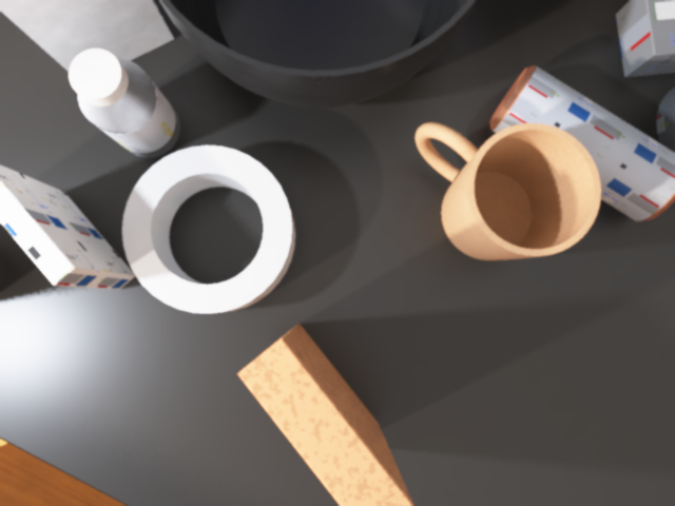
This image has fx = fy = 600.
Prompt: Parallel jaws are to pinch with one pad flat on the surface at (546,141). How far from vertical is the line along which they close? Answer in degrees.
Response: 89

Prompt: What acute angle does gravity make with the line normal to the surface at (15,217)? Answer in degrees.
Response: 0

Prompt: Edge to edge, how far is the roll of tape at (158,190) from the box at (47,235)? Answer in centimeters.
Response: 1.2

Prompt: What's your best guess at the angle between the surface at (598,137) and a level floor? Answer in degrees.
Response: 7

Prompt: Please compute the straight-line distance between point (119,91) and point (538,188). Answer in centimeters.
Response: 28.9

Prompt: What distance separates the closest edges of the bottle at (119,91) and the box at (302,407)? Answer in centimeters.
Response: 16.4

